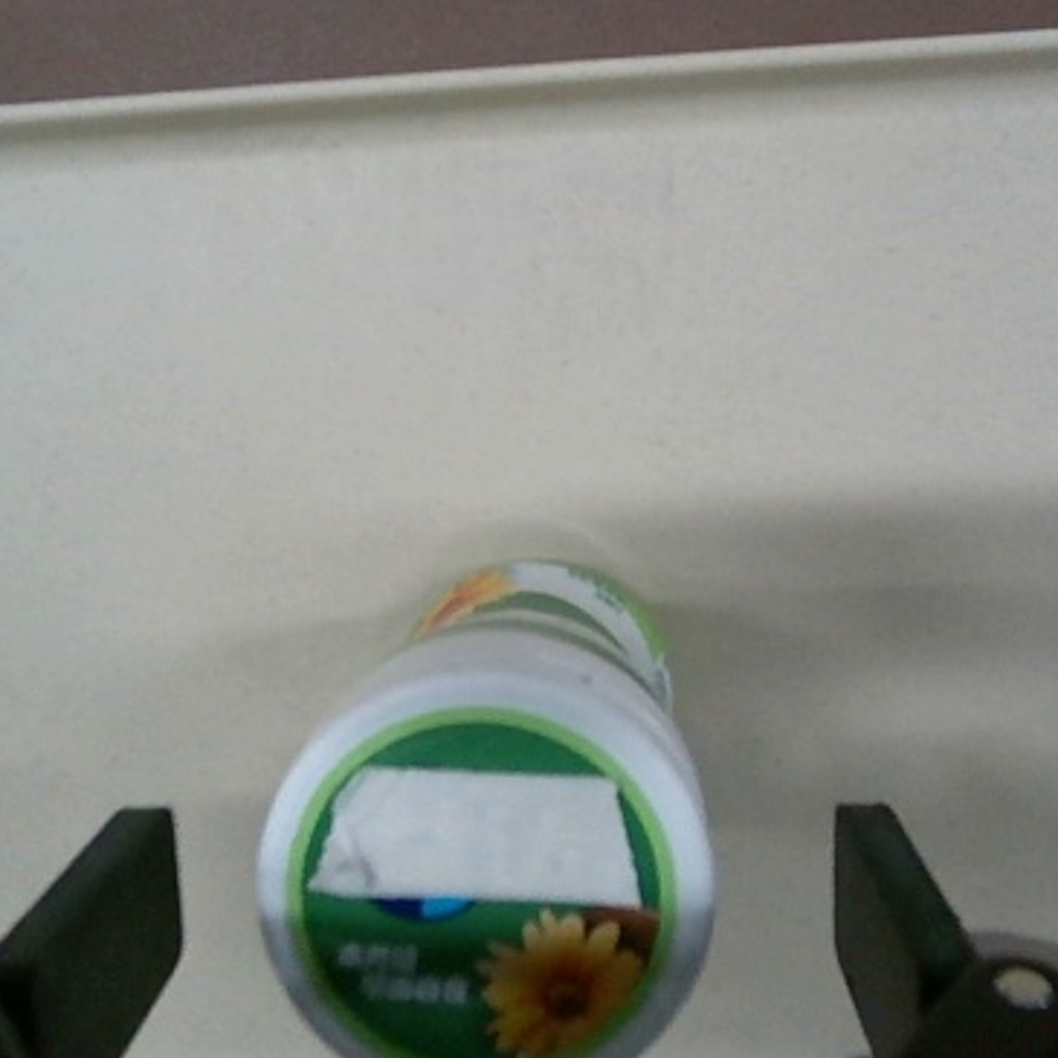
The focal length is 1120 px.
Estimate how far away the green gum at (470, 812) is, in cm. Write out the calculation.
Physical size: about 5.1 cm
Edge pixels: (352, 699), (676, 1010)
Apparent size = sqrt((676 - 352)^2 + (1010 - 699)^2) = 449 px
Distance = focal length * physical size / apparent size = 1120 * 5.1 / 449 = 12.7 cm
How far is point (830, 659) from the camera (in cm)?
21.4
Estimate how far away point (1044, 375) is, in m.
0.21
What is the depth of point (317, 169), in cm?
21.2
